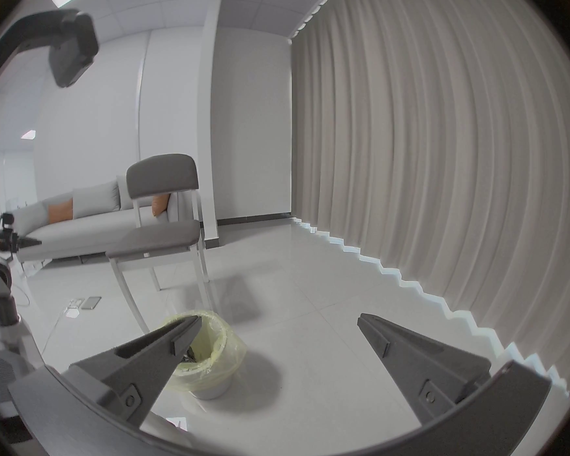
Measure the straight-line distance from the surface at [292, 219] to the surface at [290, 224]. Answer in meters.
0.271 m.
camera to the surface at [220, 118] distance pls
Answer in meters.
1.848 m.
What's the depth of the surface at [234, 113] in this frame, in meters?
1.898 m.
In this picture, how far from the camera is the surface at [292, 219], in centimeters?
259.7 cm.
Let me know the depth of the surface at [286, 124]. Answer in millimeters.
2210 mm.
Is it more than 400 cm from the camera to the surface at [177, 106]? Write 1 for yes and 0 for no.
0
